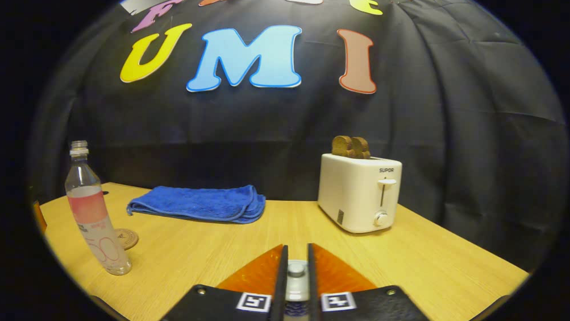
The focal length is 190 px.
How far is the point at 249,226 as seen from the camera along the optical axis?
0.358 m

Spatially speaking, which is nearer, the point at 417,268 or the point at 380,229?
the point at 417,268

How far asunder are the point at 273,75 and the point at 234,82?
0.376 feet

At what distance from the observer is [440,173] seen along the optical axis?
1.470 ft

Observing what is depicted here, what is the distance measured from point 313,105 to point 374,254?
0.454 metres

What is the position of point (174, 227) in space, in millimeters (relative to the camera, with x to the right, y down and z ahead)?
(-241, 158, 313)

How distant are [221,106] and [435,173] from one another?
0.727 meters

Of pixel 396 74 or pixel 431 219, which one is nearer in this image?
pixel 431 219

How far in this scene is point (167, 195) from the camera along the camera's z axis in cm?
42.7

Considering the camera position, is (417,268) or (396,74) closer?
(417,268)

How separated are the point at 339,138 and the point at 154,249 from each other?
46.9 cm

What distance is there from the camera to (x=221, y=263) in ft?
0.731

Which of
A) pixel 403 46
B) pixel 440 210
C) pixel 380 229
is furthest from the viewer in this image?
pixel 403 46

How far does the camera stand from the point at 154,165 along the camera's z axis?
0.492 meters

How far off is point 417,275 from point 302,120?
0.493 meters

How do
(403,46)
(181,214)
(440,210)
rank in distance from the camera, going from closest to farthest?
(181,214) < (440,210) < (403,46)

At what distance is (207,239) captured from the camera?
11.30 inches

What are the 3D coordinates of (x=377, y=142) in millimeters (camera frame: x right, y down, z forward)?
(303, -70, 544)

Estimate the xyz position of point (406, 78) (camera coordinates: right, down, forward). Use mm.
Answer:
(458, -368, 517)

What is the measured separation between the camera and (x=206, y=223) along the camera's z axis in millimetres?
354

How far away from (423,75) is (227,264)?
0.865m

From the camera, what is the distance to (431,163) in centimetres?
47.4

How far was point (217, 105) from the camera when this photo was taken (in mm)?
480
